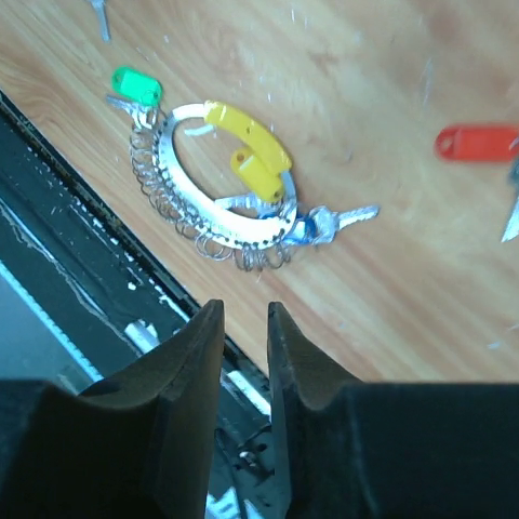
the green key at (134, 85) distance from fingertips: 10.1 inches
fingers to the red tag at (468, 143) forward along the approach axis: 5.5 inches
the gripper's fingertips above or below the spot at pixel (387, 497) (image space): above
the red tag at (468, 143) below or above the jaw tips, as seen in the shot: above
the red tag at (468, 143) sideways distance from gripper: right: 5.3 inches
